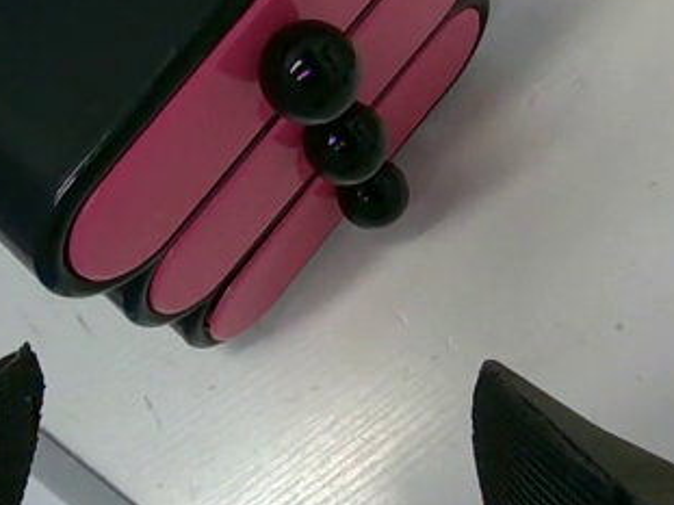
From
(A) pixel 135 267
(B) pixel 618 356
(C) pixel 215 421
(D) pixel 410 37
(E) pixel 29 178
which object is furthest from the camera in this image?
(C) pixel 215 421

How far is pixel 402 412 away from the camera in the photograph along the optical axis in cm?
37.1

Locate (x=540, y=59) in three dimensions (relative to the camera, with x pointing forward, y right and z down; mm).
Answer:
(398, 93, -89)

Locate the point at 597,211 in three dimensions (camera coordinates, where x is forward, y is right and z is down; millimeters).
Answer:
(377, 113, -18)

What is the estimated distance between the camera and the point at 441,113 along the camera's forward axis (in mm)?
400

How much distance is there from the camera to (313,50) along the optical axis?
24.3 cm

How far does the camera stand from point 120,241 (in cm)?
25.1

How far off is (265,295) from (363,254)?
5.1 centimetres

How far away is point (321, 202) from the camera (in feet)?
1.163

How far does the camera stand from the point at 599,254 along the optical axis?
37.2cm

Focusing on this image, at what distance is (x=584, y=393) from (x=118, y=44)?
0.782 feet

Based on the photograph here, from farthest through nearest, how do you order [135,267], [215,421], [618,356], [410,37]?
1. [215,421]
2. [618,356]
3. [410,37]
4. [135,267]

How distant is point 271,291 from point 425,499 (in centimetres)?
11.1

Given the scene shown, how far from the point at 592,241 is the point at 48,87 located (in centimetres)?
24.1

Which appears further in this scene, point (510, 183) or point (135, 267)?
point (510, 183)

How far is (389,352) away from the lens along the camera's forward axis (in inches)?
14.91

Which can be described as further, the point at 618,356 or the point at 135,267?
the point at 618,356

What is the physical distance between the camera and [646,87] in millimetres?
386

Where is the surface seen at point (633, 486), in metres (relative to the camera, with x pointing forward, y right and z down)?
(0.091, 0.031, 0.025)

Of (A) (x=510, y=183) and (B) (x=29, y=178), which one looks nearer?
(B) (x=29, y=178)

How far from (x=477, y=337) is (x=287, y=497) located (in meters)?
0.109

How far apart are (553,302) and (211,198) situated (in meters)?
0.167

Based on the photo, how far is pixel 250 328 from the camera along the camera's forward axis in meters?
0.393
